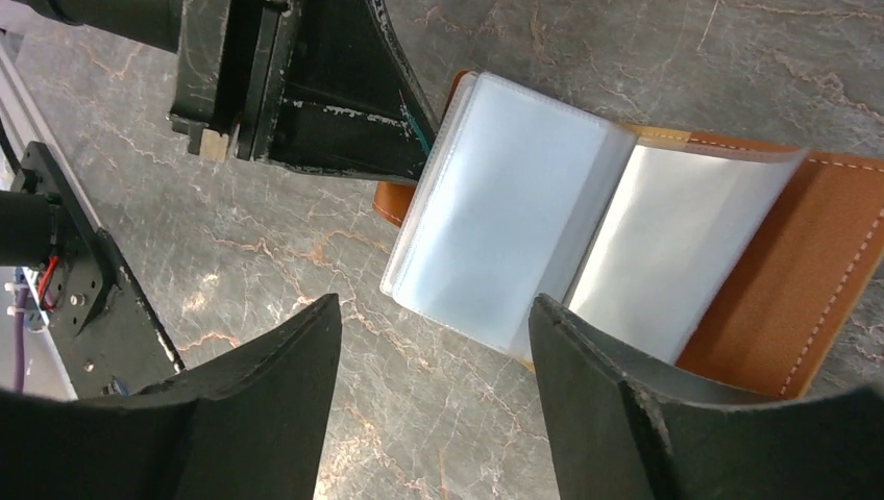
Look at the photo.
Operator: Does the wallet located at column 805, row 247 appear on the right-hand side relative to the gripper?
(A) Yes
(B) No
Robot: (A)
